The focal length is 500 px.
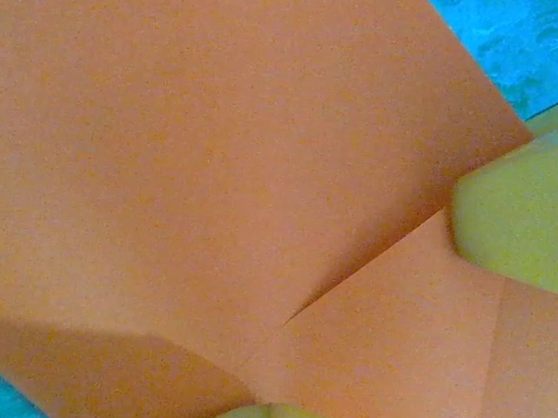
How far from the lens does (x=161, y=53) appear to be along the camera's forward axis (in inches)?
3.11

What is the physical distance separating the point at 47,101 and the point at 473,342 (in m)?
0.108

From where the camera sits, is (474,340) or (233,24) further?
(474,340)

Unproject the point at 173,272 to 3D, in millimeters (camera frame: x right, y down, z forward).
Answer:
(-17, 11, 80)

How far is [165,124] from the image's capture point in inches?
3.14

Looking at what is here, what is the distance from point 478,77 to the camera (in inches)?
4.87

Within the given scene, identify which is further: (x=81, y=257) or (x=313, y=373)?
(x=313, y=373)

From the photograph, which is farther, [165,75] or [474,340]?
[474,340]

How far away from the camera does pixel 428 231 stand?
0.112m

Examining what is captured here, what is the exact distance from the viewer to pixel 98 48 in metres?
0.074

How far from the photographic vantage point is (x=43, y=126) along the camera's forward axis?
7.0cm

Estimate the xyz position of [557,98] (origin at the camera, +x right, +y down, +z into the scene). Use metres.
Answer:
(0.079, -0.031, 0.147)

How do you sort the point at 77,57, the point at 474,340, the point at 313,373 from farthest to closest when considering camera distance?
the point at 474,340 → the point at 313,373 → the point at 77,57

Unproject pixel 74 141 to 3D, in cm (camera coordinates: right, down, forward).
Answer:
(-3.0, -1.0, 7.2)

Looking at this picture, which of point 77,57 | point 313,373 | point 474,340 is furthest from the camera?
point 474,340

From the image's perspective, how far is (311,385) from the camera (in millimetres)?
96

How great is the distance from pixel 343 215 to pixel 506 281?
2.16 inches

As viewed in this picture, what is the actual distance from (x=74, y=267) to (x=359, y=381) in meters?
0.063

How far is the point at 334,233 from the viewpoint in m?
0.099

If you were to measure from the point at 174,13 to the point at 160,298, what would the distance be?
45mm

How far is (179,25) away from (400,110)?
52 millimetres

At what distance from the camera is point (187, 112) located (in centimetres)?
8.2
